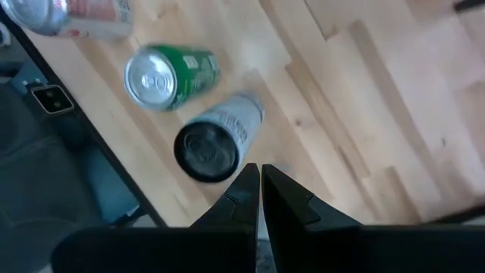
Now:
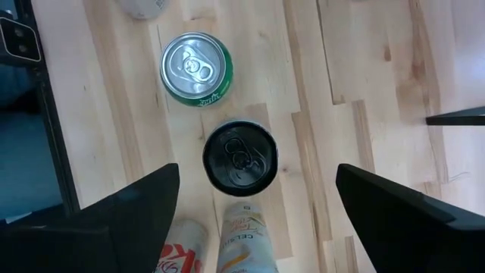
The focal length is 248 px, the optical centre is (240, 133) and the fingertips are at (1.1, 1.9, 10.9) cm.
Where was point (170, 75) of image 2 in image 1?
[139, 94]
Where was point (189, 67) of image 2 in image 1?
[148, 82]
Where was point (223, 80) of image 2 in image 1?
[178, 82]
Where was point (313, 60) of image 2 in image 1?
[288, 2]
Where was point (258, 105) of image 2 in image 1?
[249, 72]
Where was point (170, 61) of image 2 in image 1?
[132, 82]
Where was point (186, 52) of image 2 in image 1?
[140, 71]
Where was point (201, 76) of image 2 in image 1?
[160, 85]
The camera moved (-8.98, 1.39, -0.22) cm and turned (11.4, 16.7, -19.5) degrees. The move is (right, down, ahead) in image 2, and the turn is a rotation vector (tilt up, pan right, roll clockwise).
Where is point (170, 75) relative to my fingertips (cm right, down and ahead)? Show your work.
Same point in image 1: (139, 94)
Lens distortion: small
With the camera's turn undone = (139, 94) rotated by (-11.4, -16.7, 19.5) degrees = (61, 91)
Parallax in x = 61 - 170 = -109 px
Pixels from centre = 61 - 240 = -179 px
Depth = (focal length × move right - pixels from centre × move ahead) / parallax = (248 × (-8.98) - (-179) × (-0.22)) / (-109) = (-2227.04 - 39.38) / (-109) = -2266.42 / (-109) = 20.8 cm
Right of the camera = (x - centre x) × depth / focal length = (170 - 240) × 20.8 / 248 = -5.9 cm
Down from the camera = (y - centre y) × depth / focal length = (75 - 133) × 20.8 / 248 = -4.9 cm
Offset = (right, down, depth) - fingertips = (-5.9, -4.9, 20.8) - (1.1, 1.9, 10.9) = (-7.0, -6.8, 9.9) cm
Is that point where the fingertips would close? no
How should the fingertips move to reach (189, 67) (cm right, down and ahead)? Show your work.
Same point in image 1: (148, 82)
Lens distortion: small
With the camera's turn undone = (148, 82) rotated by (-11.4, -16.7, 19.5) degrees = (78, 83)
Parallax in x = 78 - 189 = -111 px
Pixels from centre = 78 - 240 = -162 px
Depth = (focal length × move right - pixels from centre × move ahead) / parallax = (248 × (-8.98) - (-162) × (-0.22)) / (-111) = (-2227.04 - 35.64) / (-111) = -2262.68 / (-111) = 20.4 cm
Right of the camera = (x - centre x) × depth / focal length = (189 - 240) × 20.4 / 248 = -4.2 cm
Down from the camera = (y - centre y) × depth / focal length = (67 - 133) × 20.4 / 248 = -5.4 cm
Offset = (right, down, depth) - fingertips = (-4.2, -5.4, 20.4) - (1.1, 1.9, 10.9) = (-5.3, -7.3, 9.5) cm
Is that point where the fingertips would close? no
